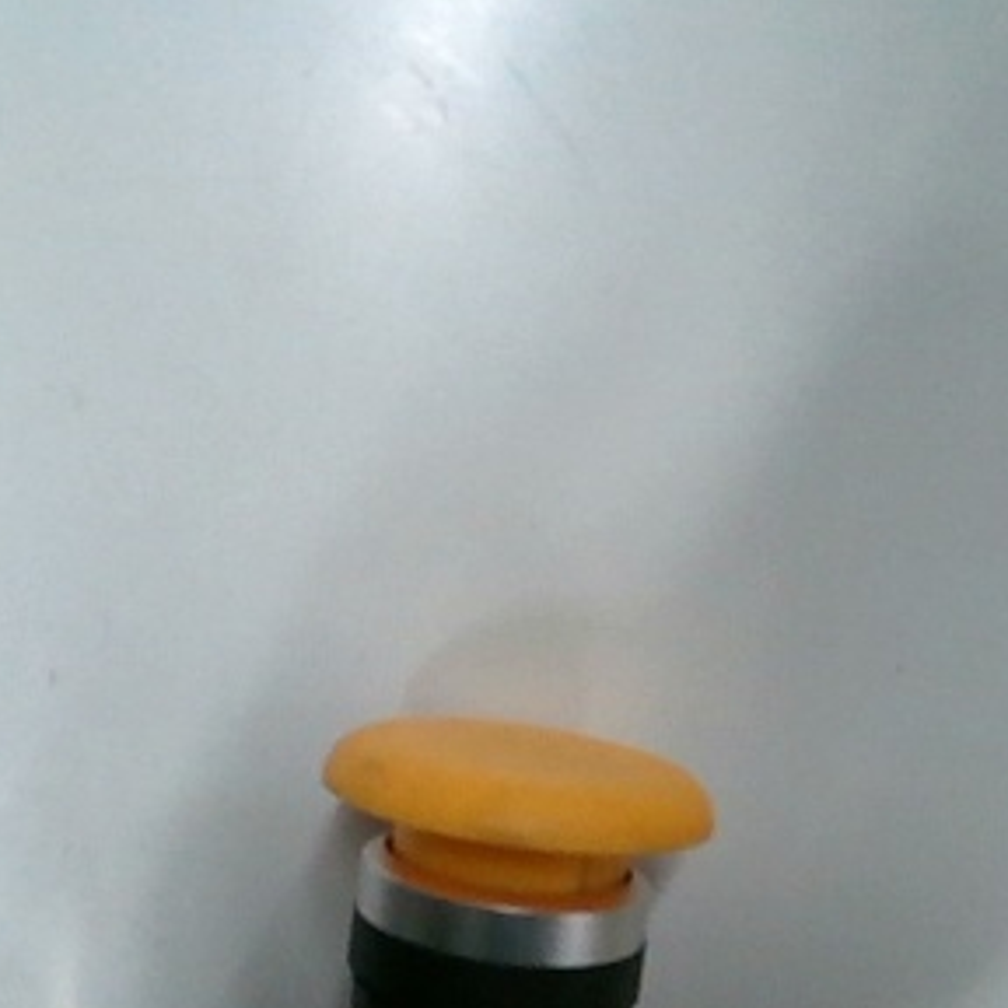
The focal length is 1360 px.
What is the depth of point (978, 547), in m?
0.159
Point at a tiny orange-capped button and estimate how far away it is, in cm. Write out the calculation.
Location: (516, 813)
Endpoints: (331, 788), (705, 838)
Size in the image = √((705 - 331)² + (838 - 788)²) = 377 px
Actual size ≈ 3.9 cm
Depth = focal length × actual size / size in the image = 1360 × 3.9 / 377 = 14.1 cm
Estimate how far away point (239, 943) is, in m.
0.163
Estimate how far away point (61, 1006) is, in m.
0.164
